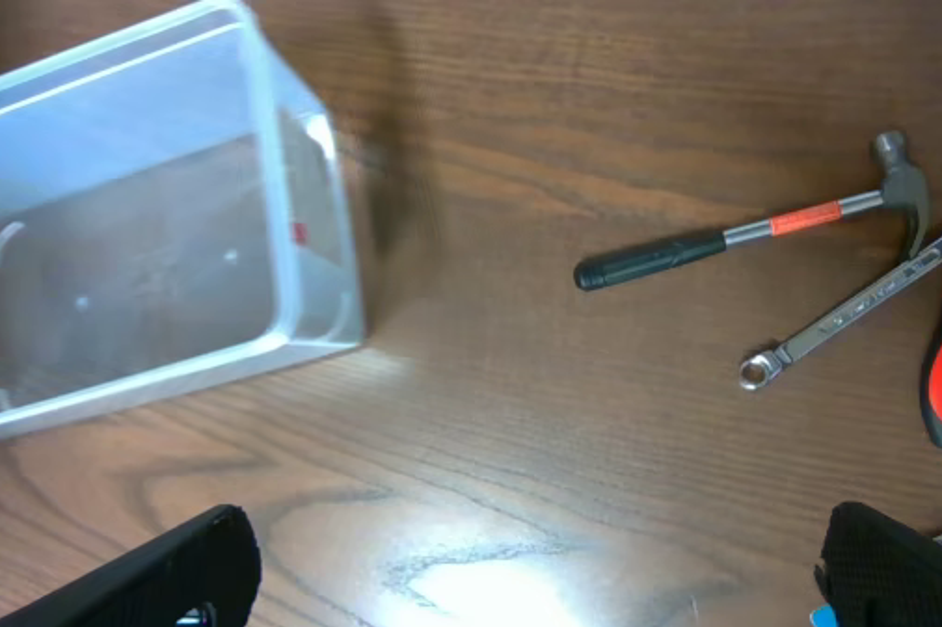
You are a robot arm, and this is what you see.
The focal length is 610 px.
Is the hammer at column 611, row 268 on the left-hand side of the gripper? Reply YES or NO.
NO
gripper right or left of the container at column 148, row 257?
right
